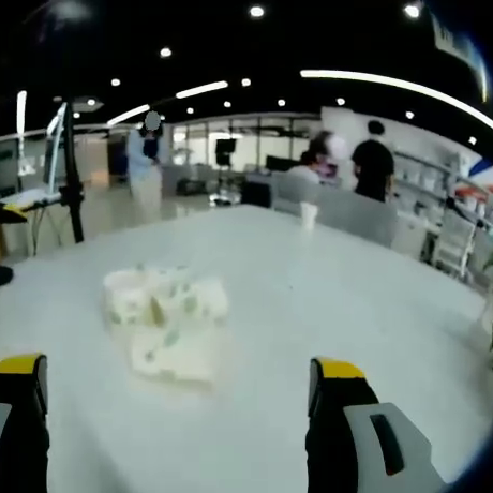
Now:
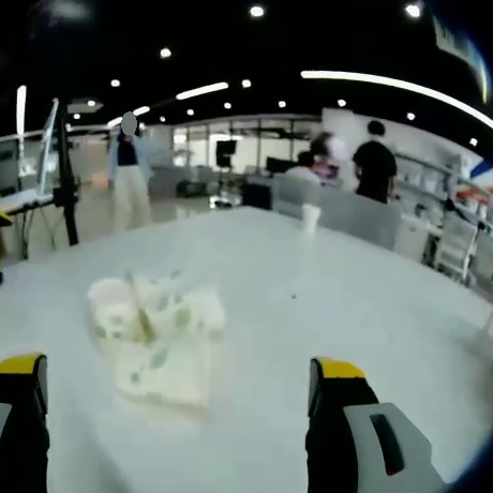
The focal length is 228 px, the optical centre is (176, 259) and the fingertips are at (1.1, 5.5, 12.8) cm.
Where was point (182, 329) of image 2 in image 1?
[190, 315]
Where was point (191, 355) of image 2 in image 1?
[198, 338]
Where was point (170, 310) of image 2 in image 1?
[179, 297]
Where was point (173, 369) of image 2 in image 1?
[183, 349]
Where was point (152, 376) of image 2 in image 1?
[165, 354]
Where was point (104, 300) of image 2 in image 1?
[120, 287]
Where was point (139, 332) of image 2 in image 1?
[151, 318]
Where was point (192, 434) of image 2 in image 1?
[199, 412]
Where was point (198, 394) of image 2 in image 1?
[206, 372]
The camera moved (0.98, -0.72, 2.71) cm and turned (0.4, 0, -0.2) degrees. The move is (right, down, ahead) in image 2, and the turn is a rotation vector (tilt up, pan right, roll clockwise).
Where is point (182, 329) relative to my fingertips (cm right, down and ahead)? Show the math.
Match in image 1: (190, 315)
Lens distortion: too large to triangulate
Depth by eye ≈ 23.5 cm
Right of the camera ≈ 0.7 cm
Down from the camera ≈ 7.4 cm
From the fingertips = (right, down, depth) - fingertips = (0.7, 7.4, 23.5) - (1.1, 5.5, 12.8) = (-0.4, 1.9, 10.7) cm
Would the fingertips close on that exact spot? no
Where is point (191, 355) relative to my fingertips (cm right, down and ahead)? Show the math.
Match in image 1: (198, 338)
Lens distortion: too large to triangulate
Depth by eye ≈ 17.8 cm
Right of the camera ≈ 1.2 cm
Down from the camera ≈ 8.0 cm
From the fingertips = (right, down, depth) - fingertips = (1.2, 8.0, 17.8) - (1.1, 5.5, 12.8) = (0.1, 2.5, 5.0) cm
Would the fingertips close on that exact spot? no
